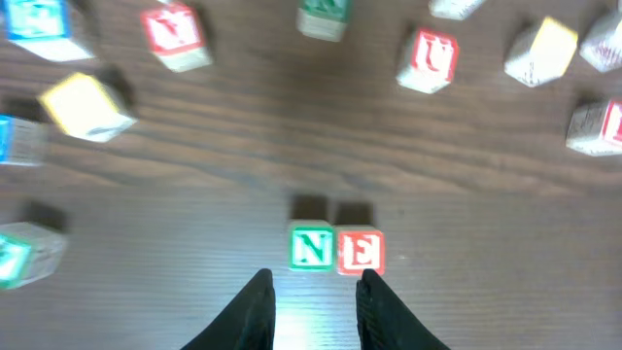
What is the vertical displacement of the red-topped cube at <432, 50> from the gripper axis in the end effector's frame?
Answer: Up: 5.4 cm.
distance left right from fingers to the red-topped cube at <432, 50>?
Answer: Right: 8.5 cm.
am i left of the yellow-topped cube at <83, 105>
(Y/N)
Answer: N.
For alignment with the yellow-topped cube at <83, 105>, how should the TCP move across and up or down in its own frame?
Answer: Left: 14.5 cm, up: 2.5 cm.
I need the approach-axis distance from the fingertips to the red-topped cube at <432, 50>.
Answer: ~16.9 cm.
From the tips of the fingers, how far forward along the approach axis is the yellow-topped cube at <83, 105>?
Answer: ~12.5 cm.
